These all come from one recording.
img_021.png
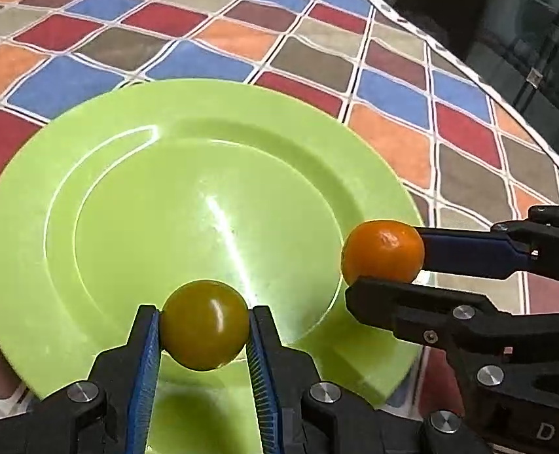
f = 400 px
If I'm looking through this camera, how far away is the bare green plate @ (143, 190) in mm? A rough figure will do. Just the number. 197
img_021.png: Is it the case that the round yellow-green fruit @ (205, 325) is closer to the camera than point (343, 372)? Yep.
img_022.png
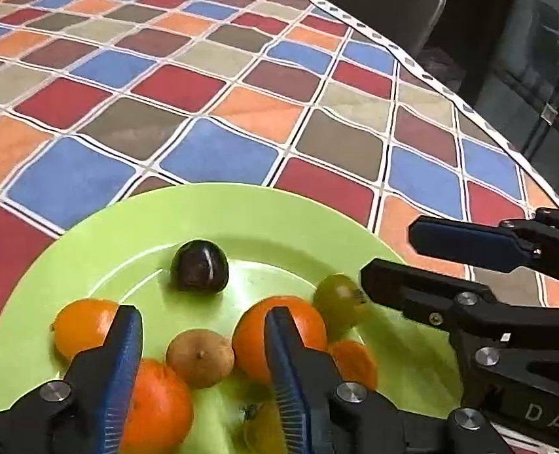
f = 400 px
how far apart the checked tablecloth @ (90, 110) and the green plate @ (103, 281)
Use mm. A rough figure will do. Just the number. 174
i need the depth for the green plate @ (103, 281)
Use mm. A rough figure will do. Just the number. 178
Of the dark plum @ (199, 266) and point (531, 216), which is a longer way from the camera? point (531, 216)
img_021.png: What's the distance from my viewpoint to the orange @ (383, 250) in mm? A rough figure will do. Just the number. 145
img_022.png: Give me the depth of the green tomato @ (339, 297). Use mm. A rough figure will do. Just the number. 186
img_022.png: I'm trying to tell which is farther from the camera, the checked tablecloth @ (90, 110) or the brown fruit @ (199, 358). checked tablecloth
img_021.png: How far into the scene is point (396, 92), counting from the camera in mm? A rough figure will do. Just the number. 339
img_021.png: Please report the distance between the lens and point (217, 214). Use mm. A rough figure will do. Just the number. 200
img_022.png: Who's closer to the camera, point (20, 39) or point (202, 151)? point (202, 151)
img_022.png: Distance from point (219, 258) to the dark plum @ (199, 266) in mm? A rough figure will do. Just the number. 11
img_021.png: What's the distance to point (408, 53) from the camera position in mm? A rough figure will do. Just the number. 410
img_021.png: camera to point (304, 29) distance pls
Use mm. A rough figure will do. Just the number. 381
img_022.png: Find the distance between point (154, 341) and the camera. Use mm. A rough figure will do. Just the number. 172
